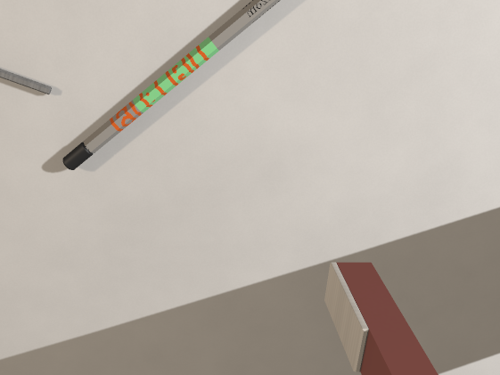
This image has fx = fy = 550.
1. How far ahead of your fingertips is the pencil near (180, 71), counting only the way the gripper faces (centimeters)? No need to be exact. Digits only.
15
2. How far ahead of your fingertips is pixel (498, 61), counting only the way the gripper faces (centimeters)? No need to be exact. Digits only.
15
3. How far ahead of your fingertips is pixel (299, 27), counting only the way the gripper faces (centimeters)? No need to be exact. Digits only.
15
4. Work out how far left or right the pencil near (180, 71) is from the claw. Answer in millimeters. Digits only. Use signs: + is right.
15
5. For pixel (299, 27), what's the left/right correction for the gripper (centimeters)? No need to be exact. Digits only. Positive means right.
7
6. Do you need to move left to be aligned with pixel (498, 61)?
no
